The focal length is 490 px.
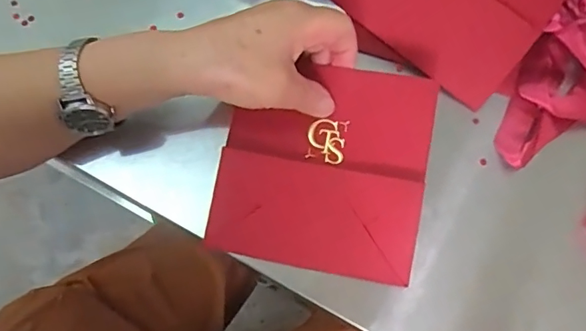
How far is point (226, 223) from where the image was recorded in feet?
1.102

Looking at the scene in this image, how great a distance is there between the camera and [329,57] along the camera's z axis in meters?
0.345

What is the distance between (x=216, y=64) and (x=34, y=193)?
1011 mm

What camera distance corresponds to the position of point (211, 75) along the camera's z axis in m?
0.291

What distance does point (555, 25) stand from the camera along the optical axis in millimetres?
375

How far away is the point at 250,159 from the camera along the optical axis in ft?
1.103

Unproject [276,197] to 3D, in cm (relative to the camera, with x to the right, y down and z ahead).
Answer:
(-1.1, 2.2, 33.4)

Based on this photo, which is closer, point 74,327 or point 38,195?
point 74,327

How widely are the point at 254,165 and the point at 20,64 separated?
157 millimetres

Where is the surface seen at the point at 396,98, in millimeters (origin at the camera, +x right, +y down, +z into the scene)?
(71, -46, 336)

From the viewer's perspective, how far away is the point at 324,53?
343 millimetres

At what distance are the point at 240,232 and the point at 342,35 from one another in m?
0.148

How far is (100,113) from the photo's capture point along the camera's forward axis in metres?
0.308

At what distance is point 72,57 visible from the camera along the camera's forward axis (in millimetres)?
294

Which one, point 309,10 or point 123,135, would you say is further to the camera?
point 123,135

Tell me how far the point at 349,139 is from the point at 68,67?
18.7 centimetres

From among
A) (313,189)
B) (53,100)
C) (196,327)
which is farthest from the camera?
(196,327)

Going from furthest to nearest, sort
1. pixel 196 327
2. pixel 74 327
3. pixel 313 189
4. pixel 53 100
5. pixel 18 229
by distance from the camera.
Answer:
pixel 18 229 > pixel 196 327 > pixel 74 327 > pixel 313 189 > pixel 53 100

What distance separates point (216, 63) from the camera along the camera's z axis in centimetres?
28.9

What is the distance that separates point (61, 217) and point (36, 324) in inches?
30.16

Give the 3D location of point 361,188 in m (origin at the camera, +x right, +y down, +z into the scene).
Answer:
(0.046, 0.015, 0.330)

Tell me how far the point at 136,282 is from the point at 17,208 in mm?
758

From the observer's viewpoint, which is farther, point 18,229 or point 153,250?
point 18,229
